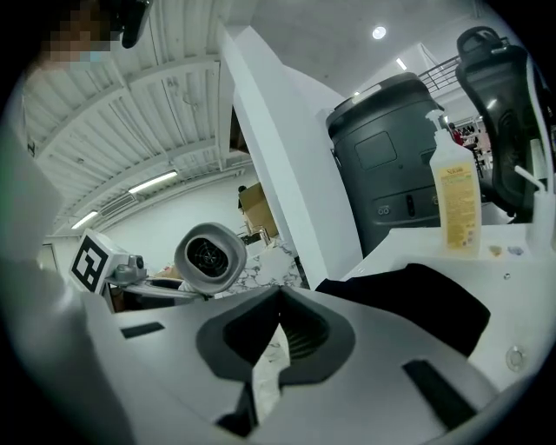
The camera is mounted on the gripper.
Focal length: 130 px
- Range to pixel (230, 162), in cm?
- Close to 329.9 centimeters.
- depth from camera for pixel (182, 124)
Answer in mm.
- Close to 1609 millimeters.
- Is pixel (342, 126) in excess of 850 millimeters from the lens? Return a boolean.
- False
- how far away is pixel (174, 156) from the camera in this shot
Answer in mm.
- That's 2066 millimeters.
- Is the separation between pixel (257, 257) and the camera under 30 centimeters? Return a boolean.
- False
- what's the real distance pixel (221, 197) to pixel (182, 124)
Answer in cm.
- ~231.0 centimeters
